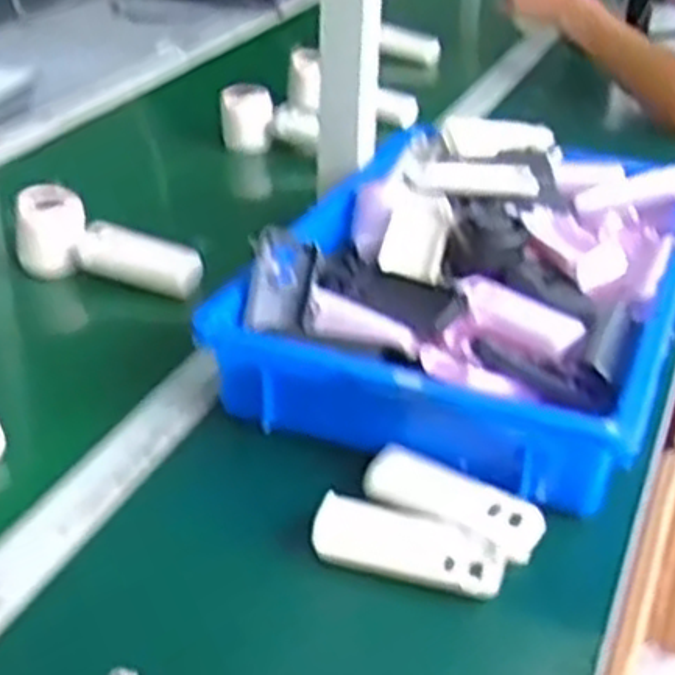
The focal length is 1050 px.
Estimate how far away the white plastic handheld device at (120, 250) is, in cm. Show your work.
Endpoints: (15, 227), (200, 256)
Real size ≈ 16.1 cm
Size in pixels = √((200 − 15)² + (256 − 227)²) = 187 px
Depth = focal length × real size ÷ size in pixels = 1050 × 16.1 ÷ 187 = 90.4 cm
